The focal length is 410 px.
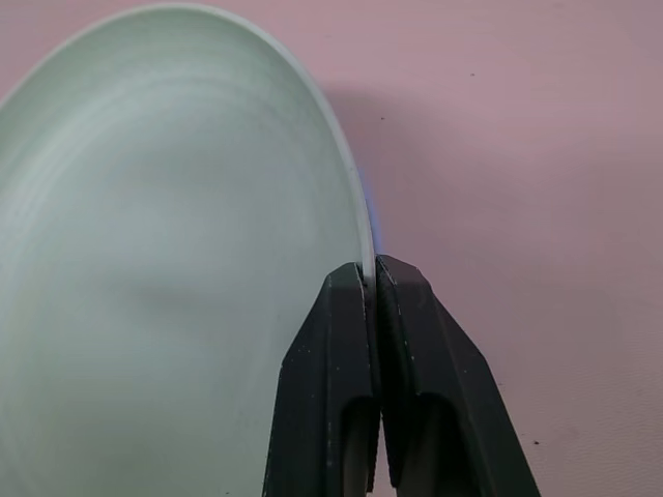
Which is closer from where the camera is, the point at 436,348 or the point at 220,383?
the point at 436,348

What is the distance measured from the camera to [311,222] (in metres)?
0.12

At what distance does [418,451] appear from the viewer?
6.4 centimetres

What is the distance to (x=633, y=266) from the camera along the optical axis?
146 mm

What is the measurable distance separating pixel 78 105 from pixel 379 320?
155mm

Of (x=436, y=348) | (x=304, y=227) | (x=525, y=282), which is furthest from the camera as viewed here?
(x=525, y=282)

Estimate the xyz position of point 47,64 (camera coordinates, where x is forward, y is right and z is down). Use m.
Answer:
(0.154, -0.106, -0.069)

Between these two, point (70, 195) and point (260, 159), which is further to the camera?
point (70, 195)

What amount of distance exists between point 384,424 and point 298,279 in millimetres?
51

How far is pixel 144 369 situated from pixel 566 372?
5.43 inches

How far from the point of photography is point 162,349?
13.0 cm

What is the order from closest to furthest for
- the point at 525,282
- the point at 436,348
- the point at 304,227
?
the point at 436,348 → the point at 304,227 → the point at 525,282

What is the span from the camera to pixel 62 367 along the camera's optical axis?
148mm

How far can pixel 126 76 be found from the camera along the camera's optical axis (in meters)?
0.15

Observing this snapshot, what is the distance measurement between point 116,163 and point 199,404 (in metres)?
0.10

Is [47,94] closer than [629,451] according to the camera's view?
No

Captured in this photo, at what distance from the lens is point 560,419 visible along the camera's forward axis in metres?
0.13

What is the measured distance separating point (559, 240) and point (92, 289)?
175 millimetres

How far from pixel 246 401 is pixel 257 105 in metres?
0.09

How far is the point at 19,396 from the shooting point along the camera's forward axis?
6.03 inches

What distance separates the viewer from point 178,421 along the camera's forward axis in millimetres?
121

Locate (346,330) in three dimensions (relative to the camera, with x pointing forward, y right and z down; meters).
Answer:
(0.070, 0.003, 0.014)

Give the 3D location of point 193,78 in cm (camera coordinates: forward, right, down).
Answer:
(14.5, -4.8, -6.0)
